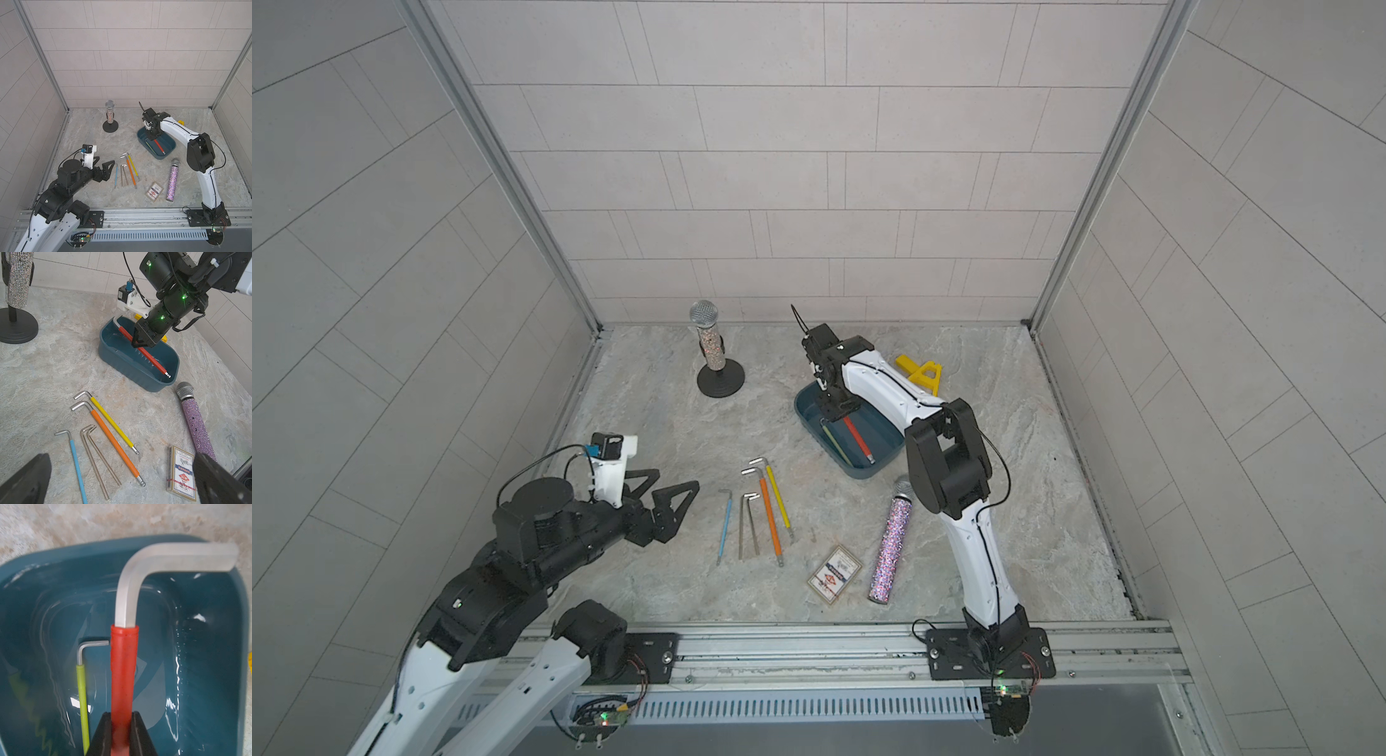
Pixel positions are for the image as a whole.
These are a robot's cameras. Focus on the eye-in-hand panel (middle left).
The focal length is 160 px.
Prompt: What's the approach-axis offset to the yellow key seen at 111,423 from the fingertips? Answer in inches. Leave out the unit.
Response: 8

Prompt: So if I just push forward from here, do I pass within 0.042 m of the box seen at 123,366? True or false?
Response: False.

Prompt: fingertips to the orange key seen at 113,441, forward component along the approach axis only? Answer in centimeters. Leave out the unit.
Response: 17

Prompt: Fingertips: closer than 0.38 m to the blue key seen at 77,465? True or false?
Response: True.

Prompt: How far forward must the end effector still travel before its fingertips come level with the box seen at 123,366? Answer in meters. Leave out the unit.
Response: 0.31

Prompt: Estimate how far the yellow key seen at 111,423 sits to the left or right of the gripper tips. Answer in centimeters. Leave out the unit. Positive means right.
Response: -3

